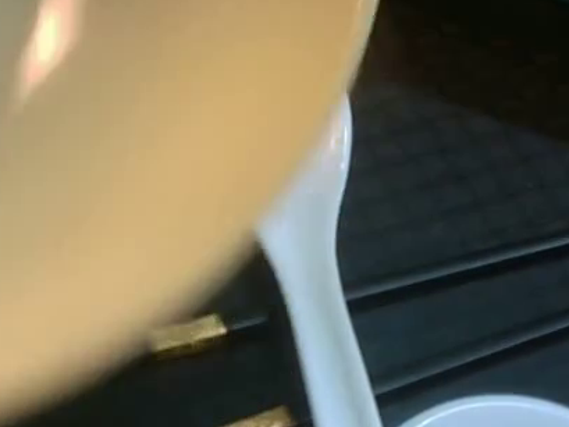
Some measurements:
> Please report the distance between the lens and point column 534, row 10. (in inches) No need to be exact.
16 in
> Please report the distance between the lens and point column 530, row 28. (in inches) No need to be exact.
16 in
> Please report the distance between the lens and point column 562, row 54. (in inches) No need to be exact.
16 in
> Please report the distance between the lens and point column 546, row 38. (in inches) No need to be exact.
16 in
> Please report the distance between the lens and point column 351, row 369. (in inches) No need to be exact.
12 in
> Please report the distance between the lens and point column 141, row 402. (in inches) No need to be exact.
12 in
